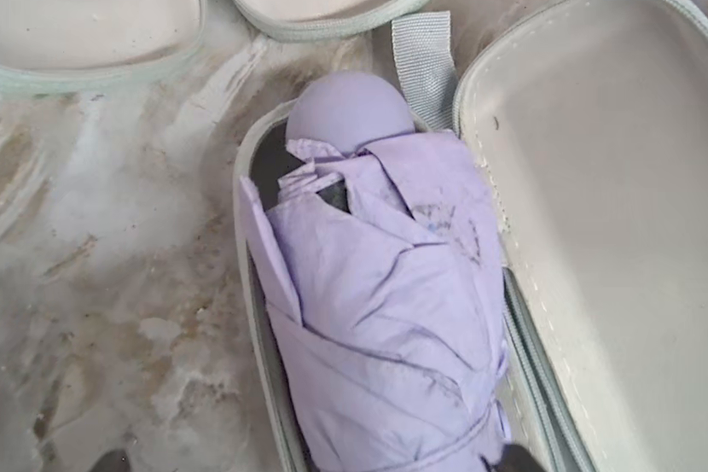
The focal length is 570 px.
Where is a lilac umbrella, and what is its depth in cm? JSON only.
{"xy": [372, 246], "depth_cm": 14.9}
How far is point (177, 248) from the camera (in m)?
0.19
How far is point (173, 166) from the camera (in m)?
0.20
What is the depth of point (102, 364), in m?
0.18
